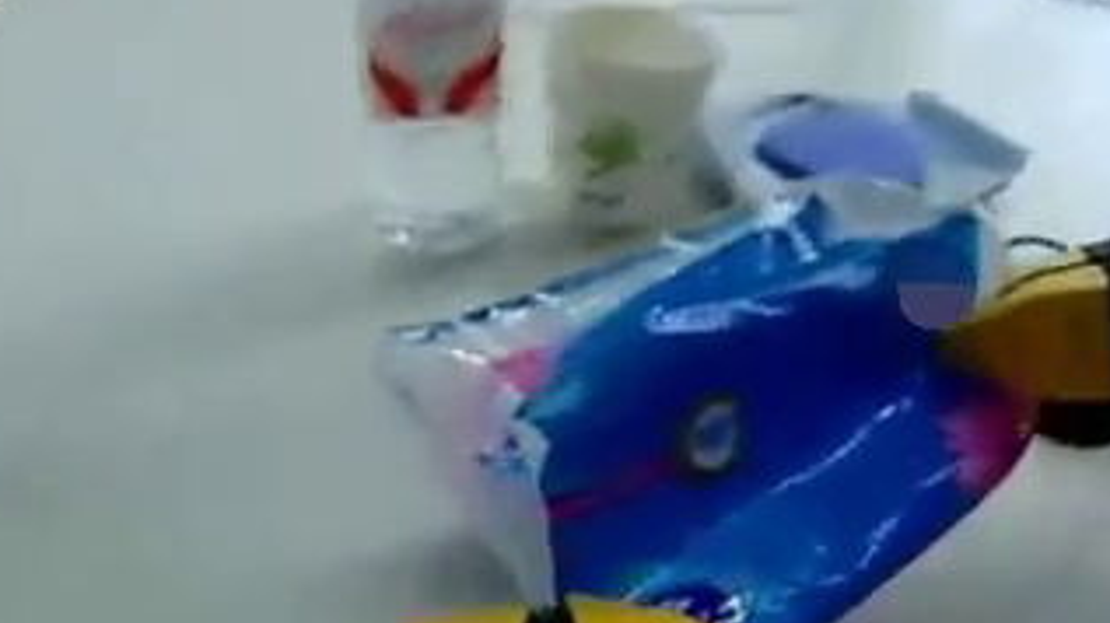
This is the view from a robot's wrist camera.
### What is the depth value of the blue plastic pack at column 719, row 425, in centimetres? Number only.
14.4

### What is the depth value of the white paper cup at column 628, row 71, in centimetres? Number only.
26.4

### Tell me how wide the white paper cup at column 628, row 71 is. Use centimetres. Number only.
5.9

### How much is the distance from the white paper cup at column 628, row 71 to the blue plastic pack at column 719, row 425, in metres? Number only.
0.161

